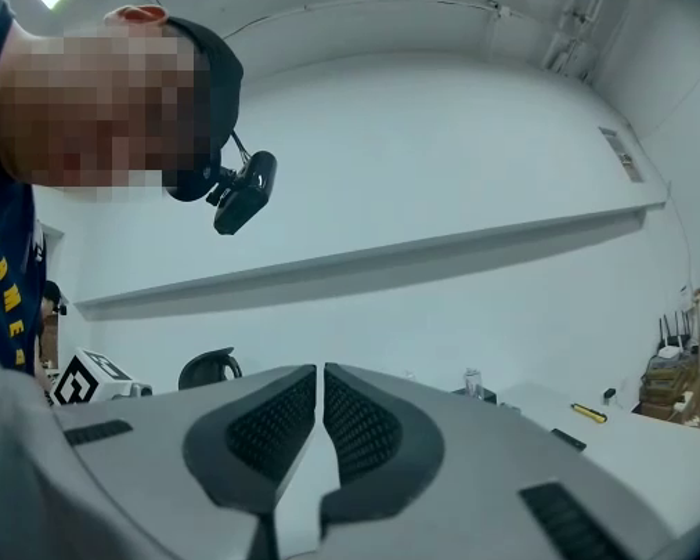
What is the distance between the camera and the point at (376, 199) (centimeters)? 86.0
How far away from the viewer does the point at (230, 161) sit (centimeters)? 97.2
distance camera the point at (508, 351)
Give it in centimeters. 85.4
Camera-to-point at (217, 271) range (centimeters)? 85.0
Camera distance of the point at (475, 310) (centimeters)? 89.9
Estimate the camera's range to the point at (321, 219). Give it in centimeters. 86.1
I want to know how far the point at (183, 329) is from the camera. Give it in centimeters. 96.1
